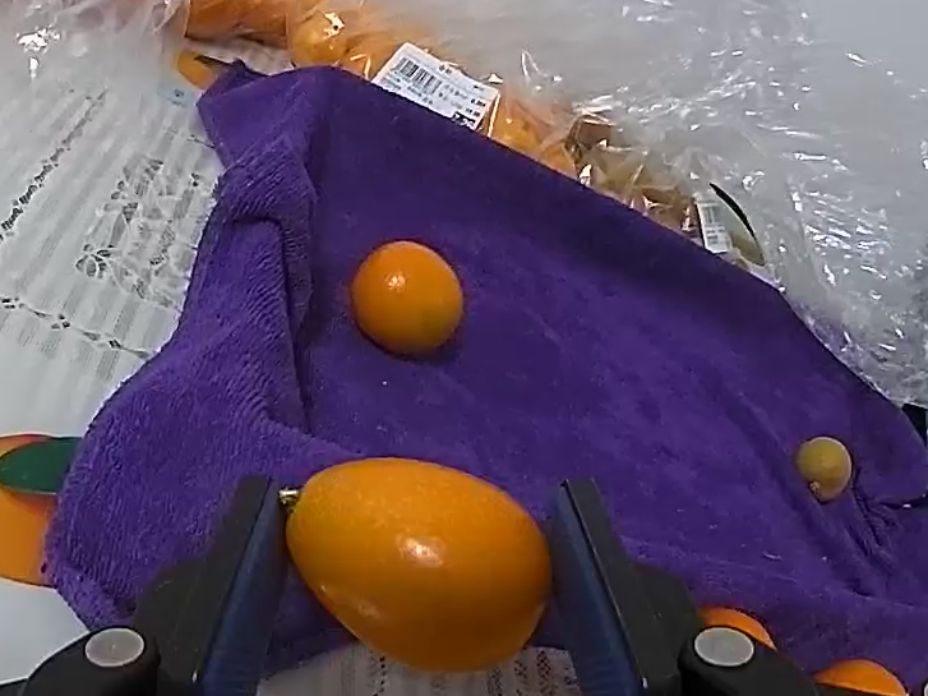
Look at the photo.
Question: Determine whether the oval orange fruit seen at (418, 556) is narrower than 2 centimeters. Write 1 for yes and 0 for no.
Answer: 0

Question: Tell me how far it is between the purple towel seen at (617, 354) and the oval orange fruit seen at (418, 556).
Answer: approx. 23.3 centimeters

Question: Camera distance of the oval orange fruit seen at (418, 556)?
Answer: approx. 10.3 centimeters

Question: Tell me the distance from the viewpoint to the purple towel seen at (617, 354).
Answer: approx. 32.0 centimeters

